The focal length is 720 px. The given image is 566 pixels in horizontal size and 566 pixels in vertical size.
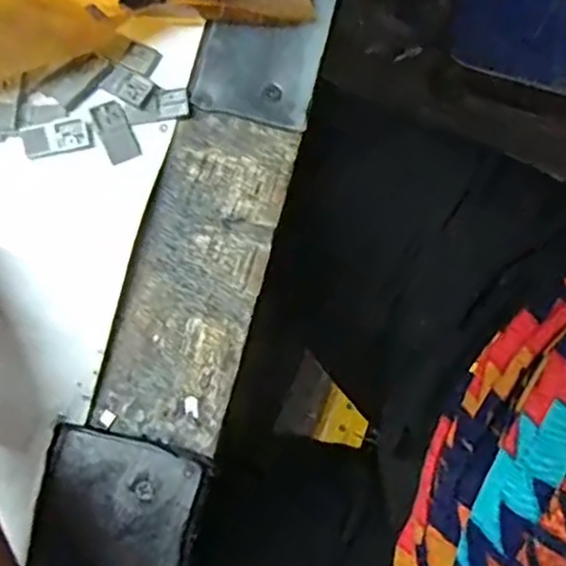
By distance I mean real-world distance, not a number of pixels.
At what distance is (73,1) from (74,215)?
0.102m

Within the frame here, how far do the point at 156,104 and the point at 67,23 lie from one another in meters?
0.054

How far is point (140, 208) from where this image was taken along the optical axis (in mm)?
300

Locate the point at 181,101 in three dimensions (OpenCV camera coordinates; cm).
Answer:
(-4.4, -8.0, 30.8)

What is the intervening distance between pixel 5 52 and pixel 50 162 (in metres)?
0.050

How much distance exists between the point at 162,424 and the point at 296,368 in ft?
0.746

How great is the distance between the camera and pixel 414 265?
400 mm

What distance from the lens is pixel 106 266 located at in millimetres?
295

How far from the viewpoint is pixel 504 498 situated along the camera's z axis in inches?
11.66

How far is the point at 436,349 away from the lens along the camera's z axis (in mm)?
383

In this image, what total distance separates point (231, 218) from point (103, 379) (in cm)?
8.3

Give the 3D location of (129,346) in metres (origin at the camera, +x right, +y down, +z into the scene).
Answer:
(-0.062, 0.025, 0.294)

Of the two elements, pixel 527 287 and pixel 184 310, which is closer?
pixel 184 310

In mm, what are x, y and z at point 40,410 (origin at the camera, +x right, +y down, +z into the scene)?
(-94, 49, 283)

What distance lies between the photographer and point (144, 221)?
0.992 ft

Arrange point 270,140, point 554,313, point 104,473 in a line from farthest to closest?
point 554,313 > point 270,140 > point 104,473

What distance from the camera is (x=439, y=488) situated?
334mm

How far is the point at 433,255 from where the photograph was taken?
1.318ft

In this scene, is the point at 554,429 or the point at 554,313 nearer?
the point at 554,429

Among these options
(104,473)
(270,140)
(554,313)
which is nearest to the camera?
(104,473)

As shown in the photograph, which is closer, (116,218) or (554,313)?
(116,218)

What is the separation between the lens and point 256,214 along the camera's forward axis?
0.306m

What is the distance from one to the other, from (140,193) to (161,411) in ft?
0.295
